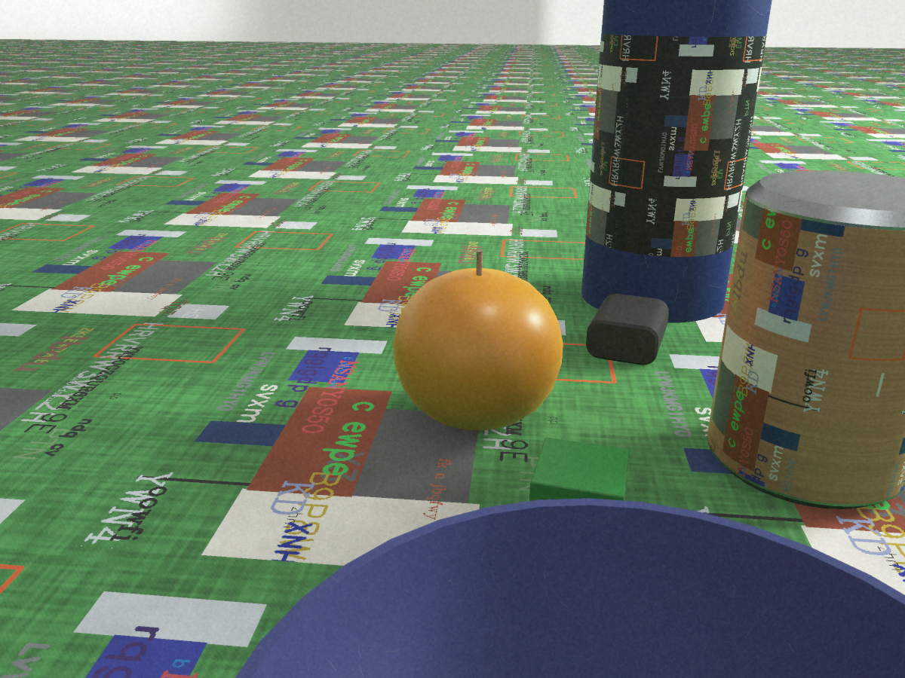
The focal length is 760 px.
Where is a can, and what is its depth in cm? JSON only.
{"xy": [816, 341], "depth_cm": 25.3}
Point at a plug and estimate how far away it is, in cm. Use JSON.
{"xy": [627, 329], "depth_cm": 38.4}
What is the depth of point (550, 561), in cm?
19.5
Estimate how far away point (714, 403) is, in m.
0.303
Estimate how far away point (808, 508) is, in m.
0.277
